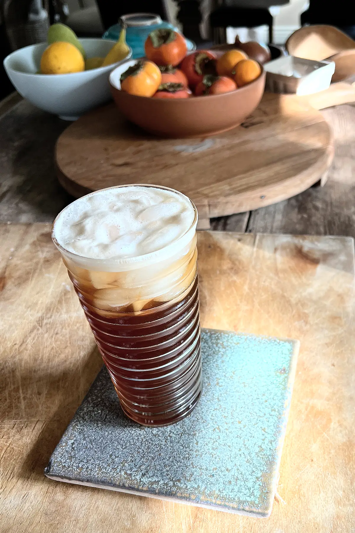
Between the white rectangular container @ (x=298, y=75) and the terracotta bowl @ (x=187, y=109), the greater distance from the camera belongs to the white rectangular container.
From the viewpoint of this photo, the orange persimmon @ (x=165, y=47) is 111.7 centimeters away.
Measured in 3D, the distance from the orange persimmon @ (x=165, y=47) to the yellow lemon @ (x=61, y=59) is 20.1 centimeters.
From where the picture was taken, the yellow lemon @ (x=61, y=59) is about 117.2 centimeters away.
